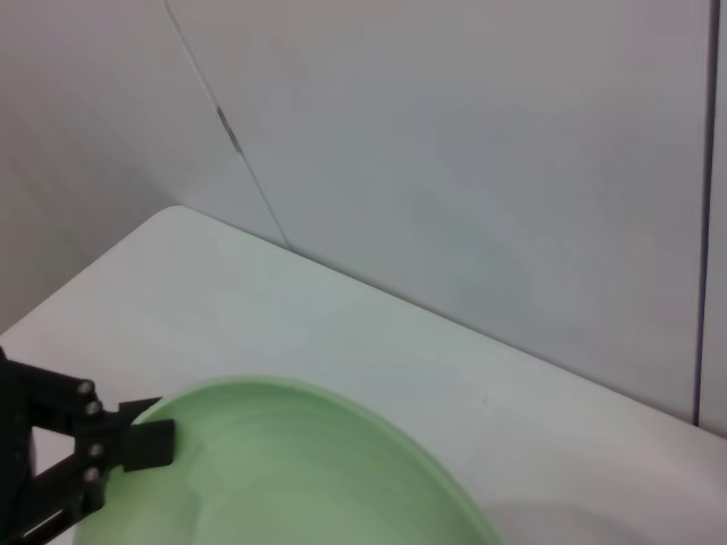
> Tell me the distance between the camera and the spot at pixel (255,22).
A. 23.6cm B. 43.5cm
B
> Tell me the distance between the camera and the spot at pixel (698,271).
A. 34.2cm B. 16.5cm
A
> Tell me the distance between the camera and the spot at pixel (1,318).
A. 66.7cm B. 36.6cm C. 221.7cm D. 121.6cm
D
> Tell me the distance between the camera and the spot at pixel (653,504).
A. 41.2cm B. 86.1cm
A
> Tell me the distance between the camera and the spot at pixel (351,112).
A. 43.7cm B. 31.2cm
A
